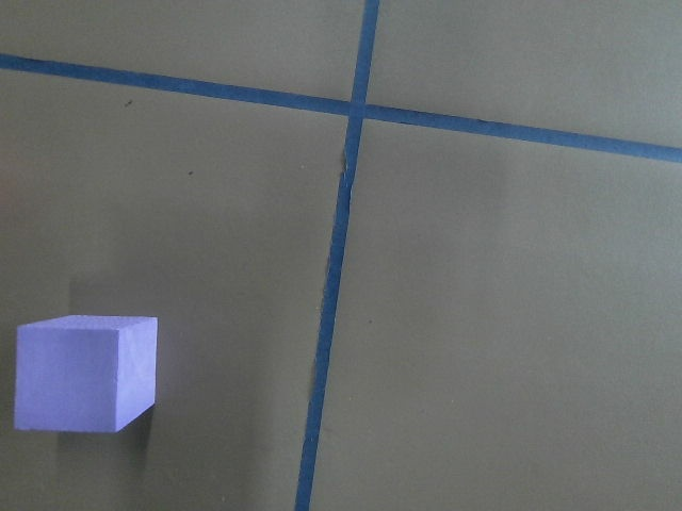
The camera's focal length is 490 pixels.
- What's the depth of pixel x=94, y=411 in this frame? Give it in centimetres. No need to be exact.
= 28
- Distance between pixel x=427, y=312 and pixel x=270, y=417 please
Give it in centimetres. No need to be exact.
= 13
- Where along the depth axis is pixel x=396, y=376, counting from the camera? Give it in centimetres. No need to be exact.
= 34
